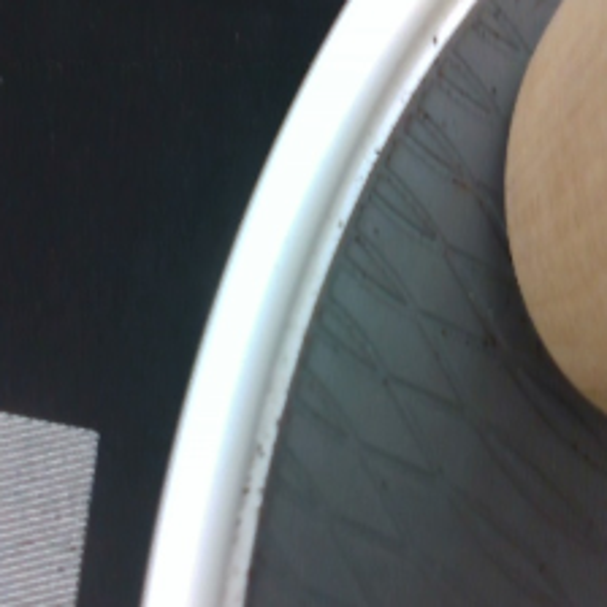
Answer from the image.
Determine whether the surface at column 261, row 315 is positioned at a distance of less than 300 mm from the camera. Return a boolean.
True

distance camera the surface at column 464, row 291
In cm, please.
I'd estimate 13.0 cm.

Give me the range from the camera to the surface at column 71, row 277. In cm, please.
30.8 cm, roughly.

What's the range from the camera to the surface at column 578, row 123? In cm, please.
9.0 cm from the camera.

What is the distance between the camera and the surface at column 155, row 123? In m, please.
Roughly 0.318 m from the viewpoint.

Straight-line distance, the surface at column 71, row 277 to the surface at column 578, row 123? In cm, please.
They're about 26.3 cm apart.

